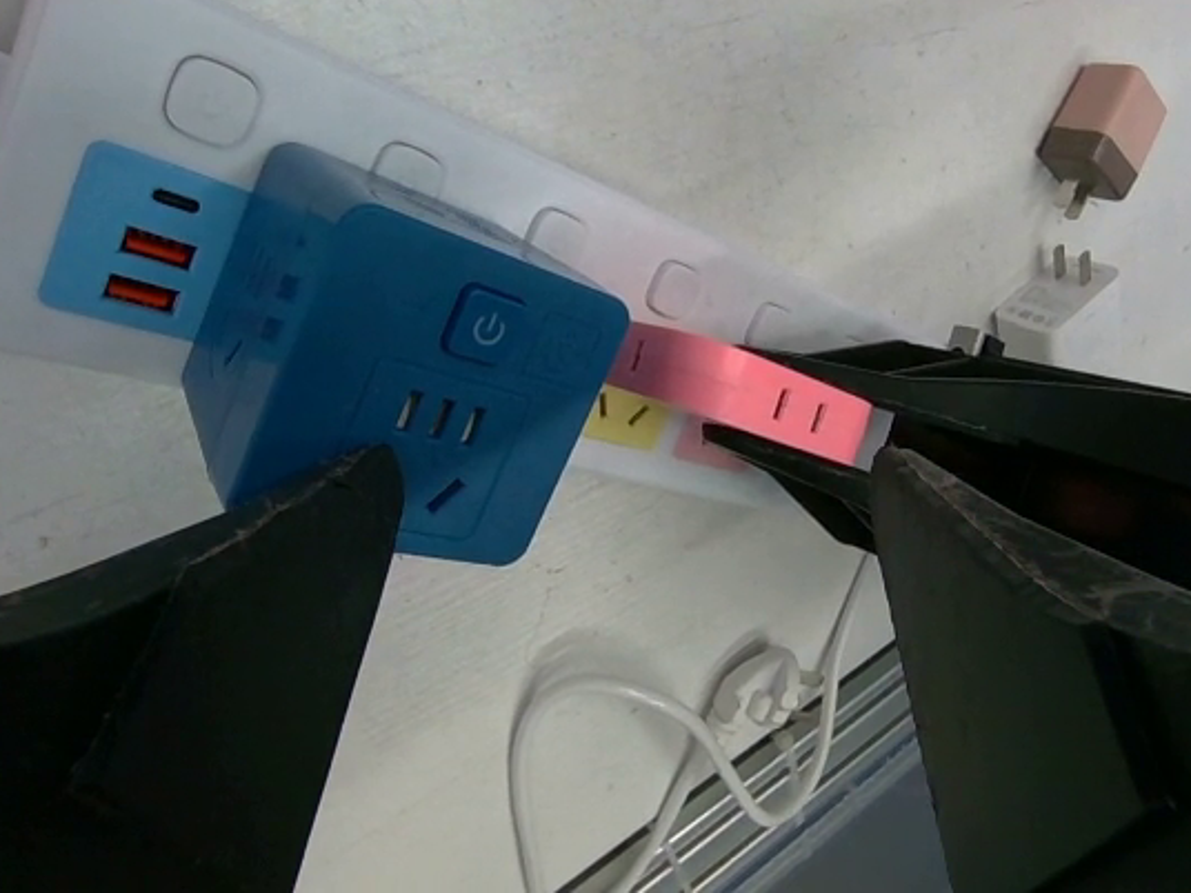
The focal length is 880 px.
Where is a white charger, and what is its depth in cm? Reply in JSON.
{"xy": [1061, 320], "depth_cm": 37.7}
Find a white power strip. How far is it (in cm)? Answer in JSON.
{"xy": [127, 58], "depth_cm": 16.0}
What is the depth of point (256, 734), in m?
0.102
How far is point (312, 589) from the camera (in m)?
0.117
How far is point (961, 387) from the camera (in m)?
0.221
